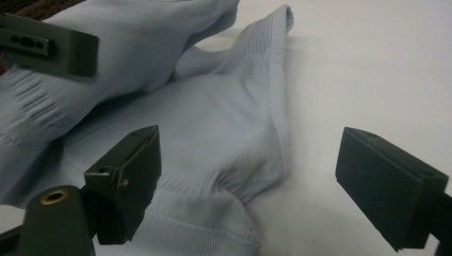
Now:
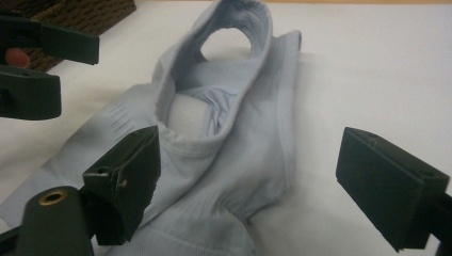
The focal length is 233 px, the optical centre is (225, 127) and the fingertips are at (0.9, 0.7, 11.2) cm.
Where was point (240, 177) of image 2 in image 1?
[237, 158]
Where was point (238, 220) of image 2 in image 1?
[236, 198]
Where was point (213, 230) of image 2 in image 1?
[213, 209]
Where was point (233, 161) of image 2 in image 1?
[230, 144]
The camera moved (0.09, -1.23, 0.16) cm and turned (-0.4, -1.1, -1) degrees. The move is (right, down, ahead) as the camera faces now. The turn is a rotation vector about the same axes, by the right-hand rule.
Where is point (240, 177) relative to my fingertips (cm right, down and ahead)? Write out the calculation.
In image 1: (237, 158)
Lens distortion: small
With the camera's turn undone = (237, 158) rotated by (0.4, 1.1, 1) degrees = (241, 157)
Disparity in y = 157 - 177 = -20 px
Pixels from centre = 157 - 127 = 30 px
Depth = (focal length * move down - pixels from centre * move ahead) / disparity = (233 * (-1.23) - 30 * 0.16) / (-20) = (-286.59 - 4.8) / (-20) = -291.39 / (-20) = 14.6 cm
Right of the camera = (x - centre x) * depth / focal length = (240 - 225) * 14.6 / 233 = 0.9 cm
Down from the camera = (y - centre y) * depth / focal length = (177 - 127) * 14.6 / 233 = 3.1 cm
From the fingertips = (right, down, depth) - fingertips = (0.9, 3.1, 14.6) - (0.9, 0.7, 11.2) = (0.0, 2.4, 3.4) cm
Between the fingers? no
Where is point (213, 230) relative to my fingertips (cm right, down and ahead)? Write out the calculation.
In image 1: (213, 209)
Lens distortion: small
With the camera's turn undone = (213, 209) rotated by (0.4, 1.1, 1) degrees = (216, 207)
Disparity in y = 207 - 230 = -23 px
Pixels from centre = 207 - 127 = 80 px
Depth = (focal length * move down - pixels from centre * move ahead) / disparity = (233 * (-1.23) - 80 * 0.16) / (-23) = (-286.59 - 12.8) / (-23) = -299.39 / (-23) = 13.0 cm
Right of the camera = (x - centre x) * depth / focal length = (213 - 225) * 13.0 / 233 = -0.7 cm
Down from the camera = (y - centre y) * depth / focal length = (230 - 127) * 13.0 / 233 = 5.7 cm
From the fingertips = (right, down, depth) - fingertips = (-0.7, 5.7, 13.0) - (0.9, 0.7, 11.2) = (-1.6, 5.0, 1.8) cm
Between the fingers? no
